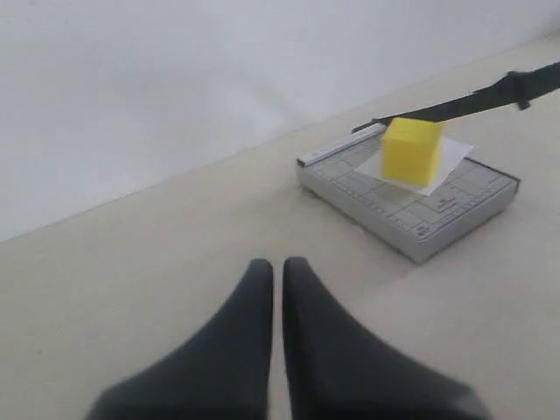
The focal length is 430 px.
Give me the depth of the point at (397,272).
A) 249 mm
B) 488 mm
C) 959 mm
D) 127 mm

B

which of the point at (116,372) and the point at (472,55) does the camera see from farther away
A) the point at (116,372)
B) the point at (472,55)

B

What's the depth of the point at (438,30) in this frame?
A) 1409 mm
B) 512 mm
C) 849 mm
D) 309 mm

C

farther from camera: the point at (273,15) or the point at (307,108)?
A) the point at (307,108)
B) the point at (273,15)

A

